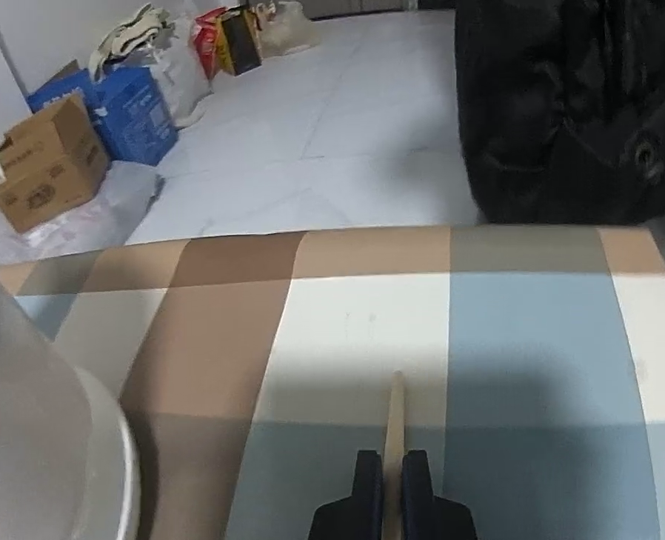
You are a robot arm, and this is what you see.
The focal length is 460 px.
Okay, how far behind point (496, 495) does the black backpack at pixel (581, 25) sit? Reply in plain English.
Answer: From the camera, the black backpack at pixel (581, 25) is more distant than point (496, 495) by 3.5 in.
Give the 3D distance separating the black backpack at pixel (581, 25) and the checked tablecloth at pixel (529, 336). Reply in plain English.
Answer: The black backpack at pixel (581, 25) and the checked tablecloth at pixel (529, 336) sit about 7.2 in from each other.
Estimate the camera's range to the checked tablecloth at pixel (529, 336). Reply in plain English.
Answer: Seen from the camera, the checked tablecloth at pixel (529, 336) lies at a depth of 5.5 in.
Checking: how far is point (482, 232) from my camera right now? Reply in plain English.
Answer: The depth at point (482, 232) is 7.1 in.
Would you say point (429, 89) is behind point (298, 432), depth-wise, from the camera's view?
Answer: yes
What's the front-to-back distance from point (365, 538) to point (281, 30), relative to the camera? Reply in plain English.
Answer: The depth of point (281, 30) minus the depth of point (365, 538) comes out to 62.3 in.
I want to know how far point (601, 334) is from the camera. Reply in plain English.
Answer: The estimated depth of point (601, 334) from the camera is 5.3 in.
